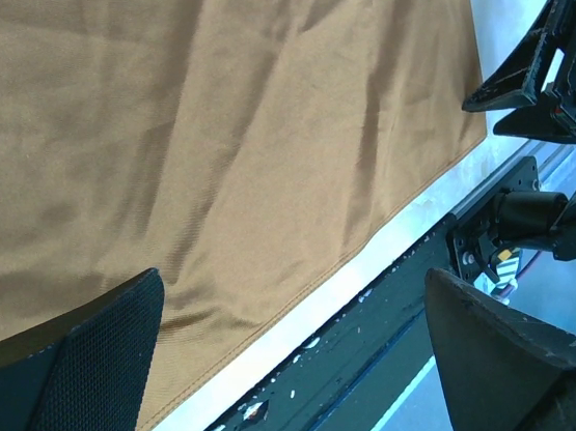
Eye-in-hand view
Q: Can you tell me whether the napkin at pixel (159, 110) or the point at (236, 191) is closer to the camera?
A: The napkin at pixel (159, 110)
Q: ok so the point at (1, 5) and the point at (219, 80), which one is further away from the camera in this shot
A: The point at (219, 80)
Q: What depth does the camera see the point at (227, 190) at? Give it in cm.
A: 27.5 cm
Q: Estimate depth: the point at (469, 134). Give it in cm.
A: 45.3 cm
